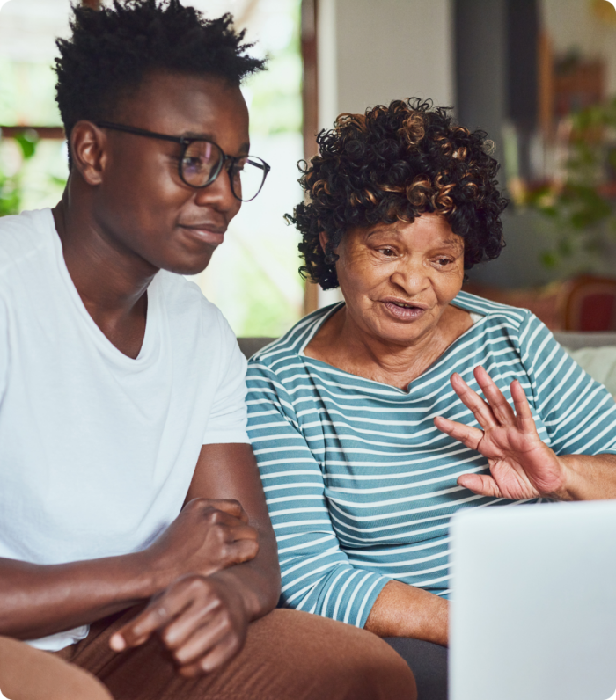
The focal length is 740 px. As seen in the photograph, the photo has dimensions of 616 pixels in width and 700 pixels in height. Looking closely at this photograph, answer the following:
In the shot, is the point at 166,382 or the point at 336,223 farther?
the point at 336,223

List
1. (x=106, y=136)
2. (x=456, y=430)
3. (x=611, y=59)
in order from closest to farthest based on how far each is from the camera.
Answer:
(x=106, y=136), (x=456, y=430), (x=611, y=59)

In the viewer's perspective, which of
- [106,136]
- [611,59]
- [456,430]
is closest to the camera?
[106,136]

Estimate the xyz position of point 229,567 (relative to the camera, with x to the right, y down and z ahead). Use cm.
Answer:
(-10, 28, 96)

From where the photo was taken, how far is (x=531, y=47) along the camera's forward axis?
4277 mm

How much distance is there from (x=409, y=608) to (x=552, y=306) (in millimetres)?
2780

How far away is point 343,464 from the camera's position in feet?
4.17

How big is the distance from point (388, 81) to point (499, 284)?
1446 mm

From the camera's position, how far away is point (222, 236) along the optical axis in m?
0.99

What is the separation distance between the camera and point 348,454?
1270 mm

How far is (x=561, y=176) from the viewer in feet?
13.9

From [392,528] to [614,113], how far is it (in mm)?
3417

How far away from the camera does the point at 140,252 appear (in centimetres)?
98

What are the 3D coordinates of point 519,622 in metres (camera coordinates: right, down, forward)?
(0.18, 0.23, 0.64)

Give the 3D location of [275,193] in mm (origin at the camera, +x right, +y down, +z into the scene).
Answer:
(-178, -849, 4020)

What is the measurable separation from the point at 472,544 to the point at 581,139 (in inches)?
156

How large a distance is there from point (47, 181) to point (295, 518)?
2.88 meters

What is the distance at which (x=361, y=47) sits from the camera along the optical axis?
12.5ft

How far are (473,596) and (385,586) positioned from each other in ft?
1.95

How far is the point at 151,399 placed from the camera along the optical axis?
106 centimetres

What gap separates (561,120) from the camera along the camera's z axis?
13.8 feet

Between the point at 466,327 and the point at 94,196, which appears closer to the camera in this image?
the point at 94,196

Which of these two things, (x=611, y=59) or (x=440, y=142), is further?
(x=611, y=59)
